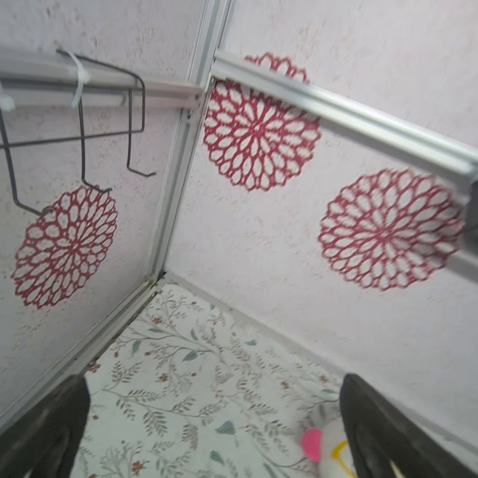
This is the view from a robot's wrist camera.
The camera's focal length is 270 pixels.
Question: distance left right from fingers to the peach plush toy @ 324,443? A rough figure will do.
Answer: right: 143 mm

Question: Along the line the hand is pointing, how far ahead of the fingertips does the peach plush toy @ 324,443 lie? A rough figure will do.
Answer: 142 mm

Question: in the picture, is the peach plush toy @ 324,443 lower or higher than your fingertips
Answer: lower

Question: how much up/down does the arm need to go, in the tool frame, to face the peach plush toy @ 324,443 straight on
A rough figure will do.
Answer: down: 313 mm

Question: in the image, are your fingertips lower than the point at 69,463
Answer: no

